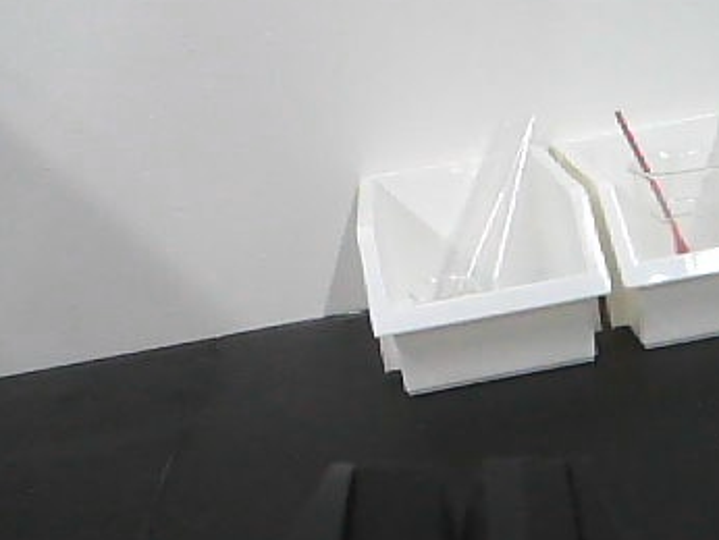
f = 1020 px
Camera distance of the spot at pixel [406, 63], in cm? Approximately 82.5 centimeters.
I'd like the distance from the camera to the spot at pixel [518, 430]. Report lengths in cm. Depth: 59.3 centimeters.
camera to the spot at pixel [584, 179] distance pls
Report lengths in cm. It's 70.3 centimeters away.
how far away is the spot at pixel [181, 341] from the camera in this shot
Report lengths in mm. 885 millimeters from the camera.
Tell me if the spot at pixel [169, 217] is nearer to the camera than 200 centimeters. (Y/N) Y
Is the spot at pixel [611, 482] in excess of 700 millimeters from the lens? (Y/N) N
